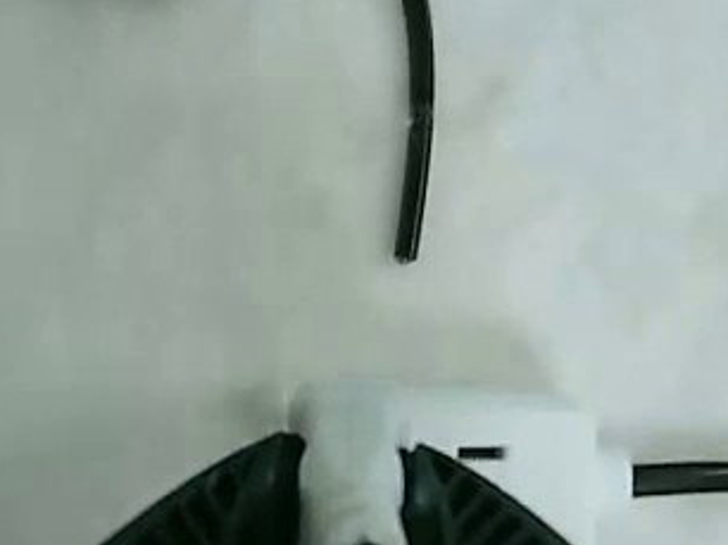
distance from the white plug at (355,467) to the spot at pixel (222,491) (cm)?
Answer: Approximately 1.6 centimeters.
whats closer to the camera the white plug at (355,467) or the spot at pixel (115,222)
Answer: The white plug at (355,467).
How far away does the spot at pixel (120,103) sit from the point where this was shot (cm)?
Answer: Approximately 17.6 centimeters.
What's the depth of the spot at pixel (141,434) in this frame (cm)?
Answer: Approximately 17.0 centimeters.
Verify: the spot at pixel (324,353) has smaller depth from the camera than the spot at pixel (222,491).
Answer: No.
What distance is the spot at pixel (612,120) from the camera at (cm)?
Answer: Approximately 17.9 centimeters.
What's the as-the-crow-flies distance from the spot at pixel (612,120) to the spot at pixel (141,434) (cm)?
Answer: Approximately 9.2 centimeters.
